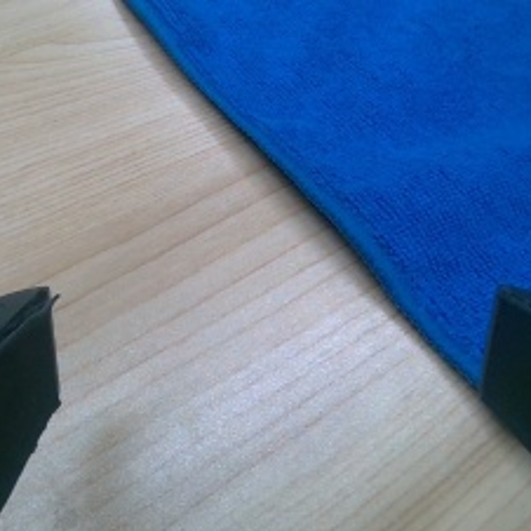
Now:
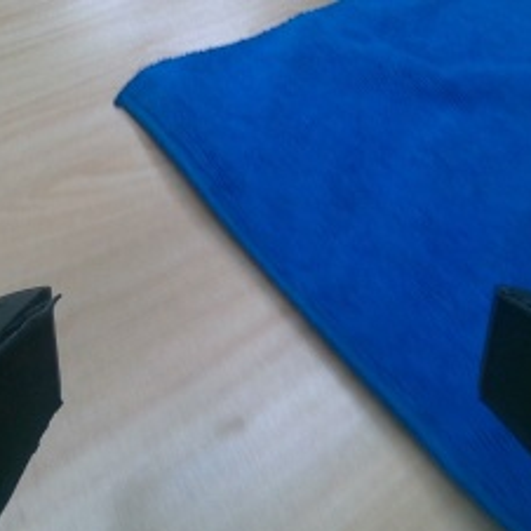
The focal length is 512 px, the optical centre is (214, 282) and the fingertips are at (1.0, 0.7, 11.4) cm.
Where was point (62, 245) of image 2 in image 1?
[24, 104]
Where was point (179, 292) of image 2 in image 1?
[142, 150]
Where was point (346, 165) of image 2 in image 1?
[327, 28]
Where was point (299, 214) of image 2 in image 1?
[275, 74]
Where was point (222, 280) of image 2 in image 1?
[192, 136]
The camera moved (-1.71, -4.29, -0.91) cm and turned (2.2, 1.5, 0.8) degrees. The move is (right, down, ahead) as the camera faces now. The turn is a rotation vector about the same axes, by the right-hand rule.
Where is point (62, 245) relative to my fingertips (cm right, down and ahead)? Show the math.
Same point in image 1: (24, 104)
Lens distortion: small
With the camera's turn undone = (24, 104) rotated by (-2.2, -1.5, -0.8) degrees = (9, 127)
Parallax in y = 127 − 245 = -118 px
Pixels from centre = 127 − 282 = -155 px
Depth = (focal length × move down − pixels from centre × move ahead) / parallax = (512 × (-4.29) − (-155) × (-0.91)) / (-118) = (-2196.48 − 141.05) / (-118) = -2337.53 / (-118) = 19.8 cm
Right of the camera = (x − centre x) × depth / focal length = (62 − 214) × 19.8 / 512 = -5.9 cm
Down from the camera = (y − centre y) × depth / focal length = (245 − 282) × 19.8 / 512 = -1.4 cm
From the fingertips = (right, down, depth) − fingertips = (-5.9, -1.4, 19.8) − (1.0, 0.7, 11.4) = (-6.9, -2.1, 8.4) cm
Between the fingers? no
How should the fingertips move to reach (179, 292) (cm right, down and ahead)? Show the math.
Same point in image 1: (142, 150)
Lens distortion: small
With the camera's turn undone = (142, 150) rotated by (-2.2, -1.5, -0.8) degrees = (127, 171)
Parallax in y = 171 − 292 = -121 px
Pixels from centre = 171 − 282 = -111 px
Depth = (focal length × move down − pixels from centre × move ahead) / parallax = (512 × (-4.29) − (-111) × (-0.91)) / (-121) = (-2196.48 − 101.01) / (-121) = -2297.49 / (-121) = 19.0 cm
Right of the camera = (x − centre x) × depth / focal length = (179 − 214) × 19.0 / 512 = -1.3 cm
Down from the camera = (y − centre y) × depth / focal length = (292 − 282) × 19.0 / 512 = 0.4 cm
From the fingertips = (right, down, depth) − fingertips = (-1.3, 0.4, 19.0) − (1.0, 0.7, 11.4) = (-2.3, -0.3, 7.6) cm
Between the fingers? no
